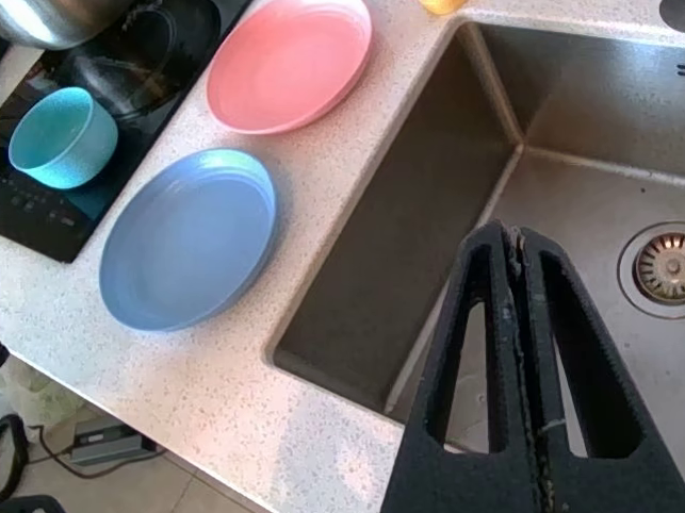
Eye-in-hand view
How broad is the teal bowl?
Around 10.5 centimetres
